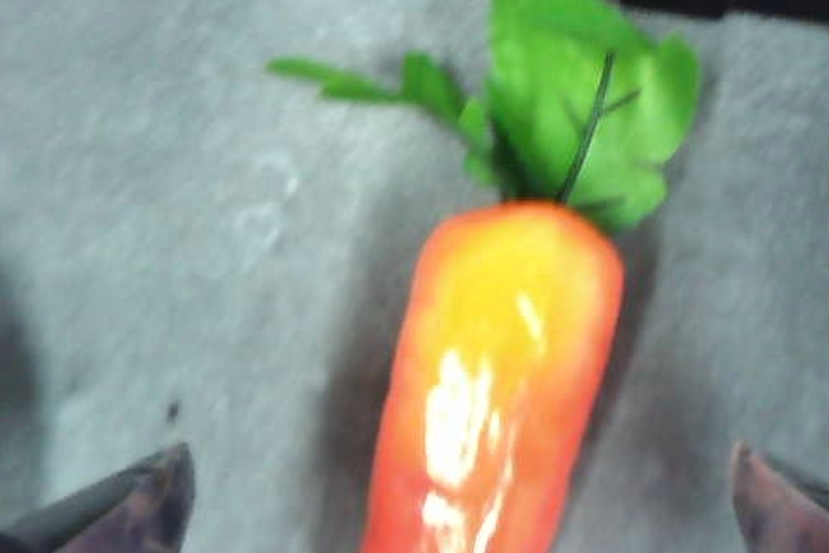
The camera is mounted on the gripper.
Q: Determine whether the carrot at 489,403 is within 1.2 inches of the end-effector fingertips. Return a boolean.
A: True
